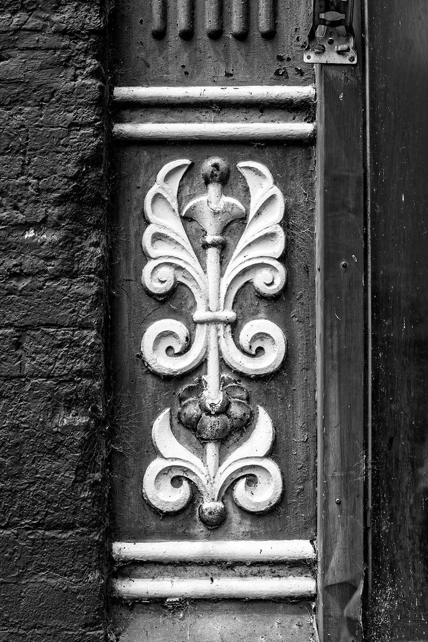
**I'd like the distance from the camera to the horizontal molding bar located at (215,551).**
approx. 124 centimeters

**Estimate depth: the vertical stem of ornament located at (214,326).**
approx. 126 centimeters

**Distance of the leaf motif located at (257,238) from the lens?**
approx. 126 centimeters

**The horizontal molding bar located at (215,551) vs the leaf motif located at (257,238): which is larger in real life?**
the horizontal molding bar

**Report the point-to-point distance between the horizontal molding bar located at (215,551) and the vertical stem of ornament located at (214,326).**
approx. 32 centimeters

